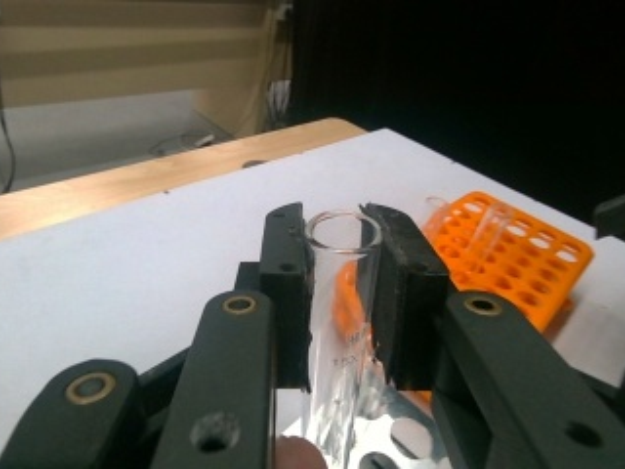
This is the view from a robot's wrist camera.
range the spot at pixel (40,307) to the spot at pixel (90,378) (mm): 284
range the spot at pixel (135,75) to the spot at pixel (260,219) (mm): 1376
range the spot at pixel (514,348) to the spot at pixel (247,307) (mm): 43
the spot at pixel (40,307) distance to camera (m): 0.290
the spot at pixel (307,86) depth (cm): 147.4
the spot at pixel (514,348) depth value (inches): 2.5
